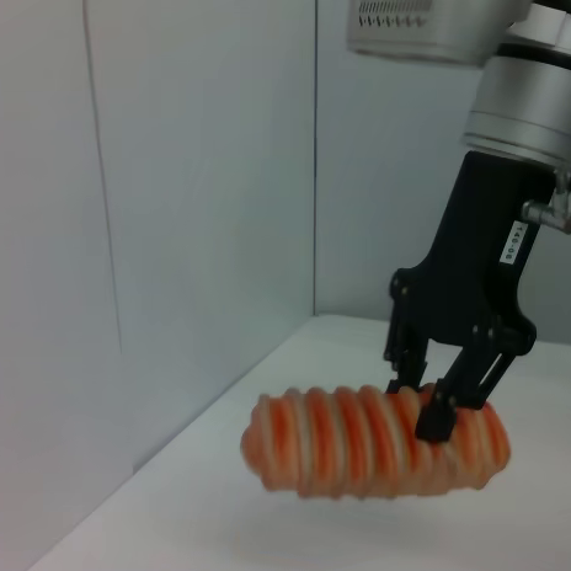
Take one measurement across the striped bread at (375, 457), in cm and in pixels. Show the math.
Real span ~ 6.4 cm
Endpoints: (374, 386), (376, 497)
Apparent span = sqrt((376 - 374)**2 + (497 - 386)**2) = 111 px
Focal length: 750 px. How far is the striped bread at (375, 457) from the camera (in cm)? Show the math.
Depth = focal length * real span / apparent span = 750 * 6.4 / 111 = 43.2 cm
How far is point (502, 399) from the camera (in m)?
0.74
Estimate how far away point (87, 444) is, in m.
0.58
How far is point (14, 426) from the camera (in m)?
0.51
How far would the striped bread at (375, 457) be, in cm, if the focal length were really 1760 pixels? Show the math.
Depth = focal length * real span / apparent span = 1760 * 6.4 / 111 = 101.5 cm
